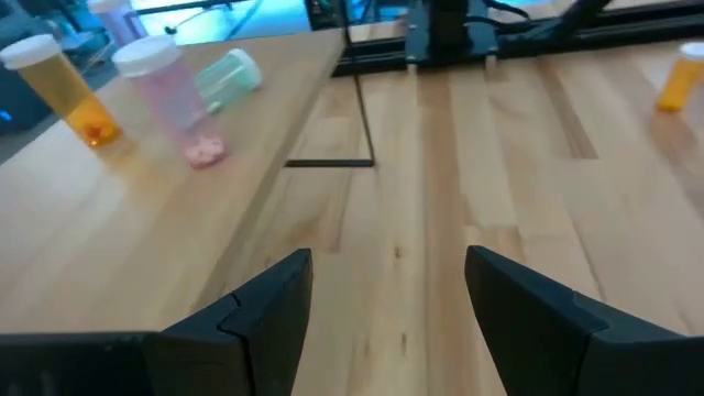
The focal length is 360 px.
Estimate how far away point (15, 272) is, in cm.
16.0
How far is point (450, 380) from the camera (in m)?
0.23
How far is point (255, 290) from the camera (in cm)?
7.5
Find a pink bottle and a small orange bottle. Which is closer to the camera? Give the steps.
Pink bottle: pixel (147, 61), depth ≈ 15.3 cm
Small orange bottle: pixel (688, 70), depth ≈ 34.1 cm
Depths: 15.3 < 34.1
Closer: pink bottle
